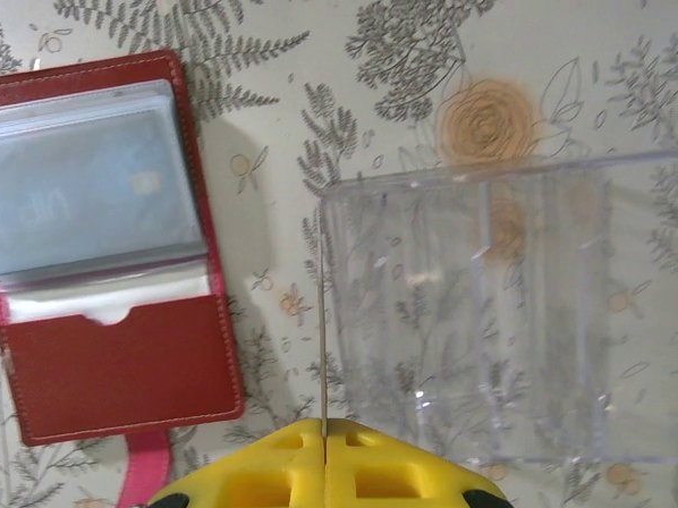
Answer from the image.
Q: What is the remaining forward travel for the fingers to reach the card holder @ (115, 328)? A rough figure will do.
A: ~4 in.
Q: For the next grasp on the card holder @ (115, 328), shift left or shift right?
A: Left.
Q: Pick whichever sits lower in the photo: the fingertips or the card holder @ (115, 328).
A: The fingertips.
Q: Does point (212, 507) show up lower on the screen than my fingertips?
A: Yes.
